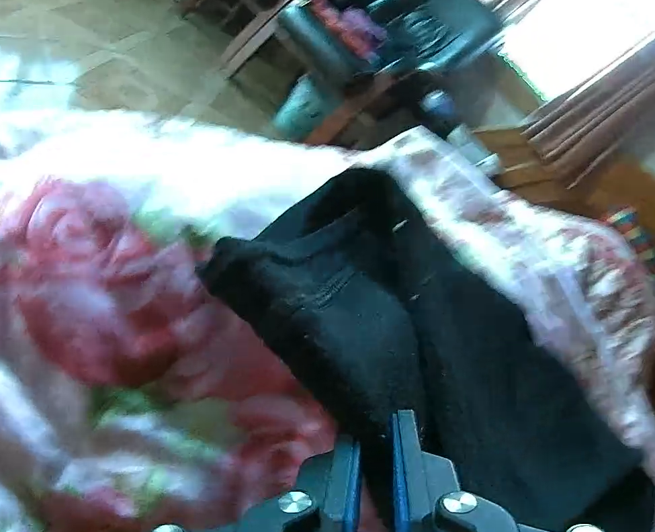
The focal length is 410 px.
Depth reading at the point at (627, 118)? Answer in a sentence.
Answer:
I'd estimate 1.34 meters.
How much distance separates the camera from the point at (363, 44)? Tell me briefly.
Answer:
Approximately 1.44 meters.
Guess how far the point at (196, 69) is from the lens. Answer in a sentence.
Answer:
The point at (196, 69) sits about 1.62 meters away.
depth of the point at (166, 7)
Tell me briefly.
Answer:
About 1.88 meters.
